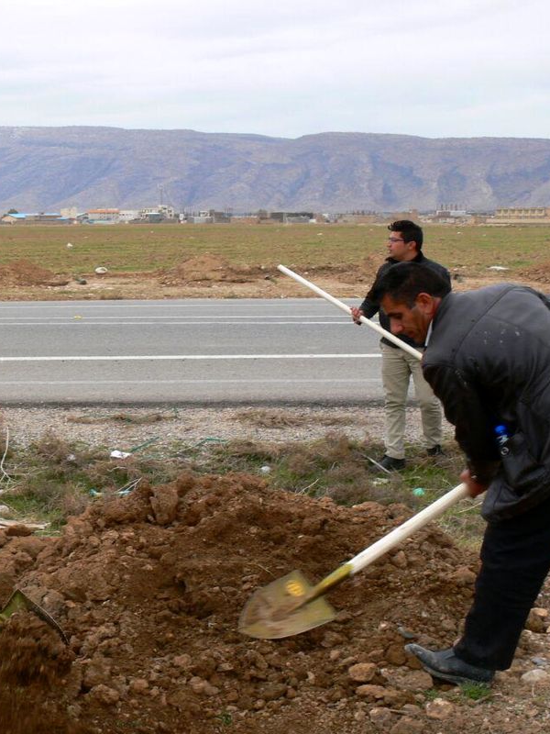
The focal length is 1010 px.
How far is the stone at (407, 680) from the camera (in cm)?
394.7
